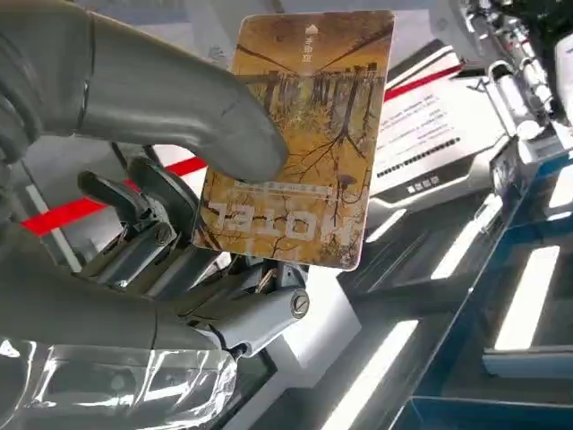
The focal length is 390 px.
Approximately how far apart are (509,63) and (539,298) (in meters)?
1.829

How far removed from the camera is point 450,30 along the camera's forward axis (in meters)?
2.977

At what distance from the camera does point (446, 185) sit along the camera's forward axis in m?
7.526

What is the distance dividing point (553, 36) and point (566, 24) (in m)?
0.056

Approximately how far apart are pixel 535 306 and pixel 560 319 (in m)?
0.368

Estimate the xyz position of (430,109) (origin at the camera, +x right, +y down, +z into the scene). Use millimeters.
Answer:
(2657, -1952, 7230)

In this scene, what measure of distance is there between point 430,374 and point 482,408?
0.444m

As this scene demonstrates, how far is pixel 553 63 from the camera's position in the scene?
1.561 m

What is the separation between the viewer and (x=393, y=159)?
314.34 inches

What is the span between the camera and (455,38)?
2.975 meters

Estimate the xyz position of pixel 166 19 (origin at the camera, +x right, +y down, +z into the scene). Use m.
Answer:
(-0.615, -1.007, 1.973)

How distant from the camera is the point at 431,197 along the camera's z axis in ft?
25.504

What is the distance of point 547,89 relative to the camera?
1.638 meters

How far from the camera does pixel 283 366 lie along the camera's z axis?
12.159 ft

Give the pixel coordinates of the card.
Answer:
(300, 135)
